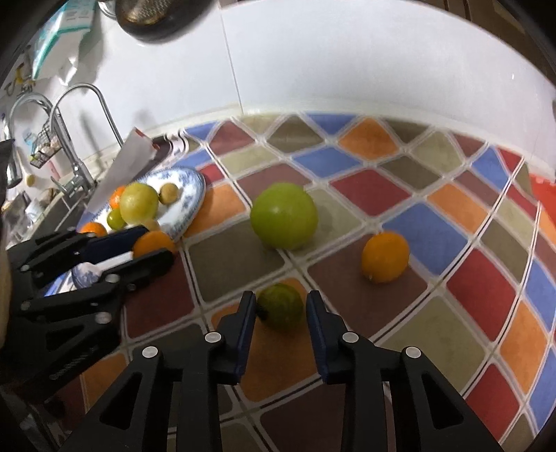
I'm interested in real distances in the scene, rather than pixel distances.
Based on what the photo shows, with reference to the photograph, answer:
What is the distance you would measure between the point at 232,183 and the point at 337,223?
136 mm

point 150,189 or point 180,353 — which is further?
point 150,189

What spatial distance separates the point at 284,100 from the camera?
0.29 m

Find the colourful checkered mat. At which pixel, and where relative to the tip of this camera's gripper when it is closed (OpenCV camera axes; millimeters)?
(399, 181), offset (134, -102, 82)

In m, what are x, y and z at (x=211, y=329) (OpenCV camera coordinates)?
(-0.047, 0.062, 0.133)

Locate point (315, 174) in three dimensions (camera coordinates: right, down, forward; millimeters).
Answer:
(39, -73, 235)

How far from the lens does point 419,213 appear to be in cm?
17.5

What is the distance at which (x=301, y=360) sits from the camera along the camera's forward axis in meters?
0.11

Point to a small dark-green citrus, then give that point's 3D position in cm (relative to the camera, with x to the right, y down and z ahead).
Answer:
(280, 310), at (0.0, 3.8, 11.0)

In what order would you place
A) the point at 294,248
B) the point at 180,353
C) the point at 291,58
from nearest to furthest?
the point at 180,353, the point at 294,248, the point at 291,58

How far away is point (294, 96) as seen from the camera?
279mm

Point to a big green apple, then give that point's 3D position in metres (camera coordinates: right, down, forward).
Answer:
(284, 220), at (0.002, -0.012, 0.142)

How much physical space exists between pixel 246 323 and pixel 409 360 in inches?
2.74

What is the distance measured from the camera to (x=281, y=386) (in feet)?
0.34

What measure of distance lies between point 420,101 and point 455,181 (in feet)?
0.45

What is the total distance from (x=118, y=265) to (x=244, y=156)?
0.24m

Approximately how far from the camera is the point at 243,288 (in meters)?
0.15

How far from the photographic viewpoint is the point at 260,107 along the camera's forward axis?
0.997ft

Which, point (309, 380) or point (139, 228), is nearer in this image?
point (309, 380)

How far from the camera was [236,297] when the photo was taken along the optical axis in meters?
0.15
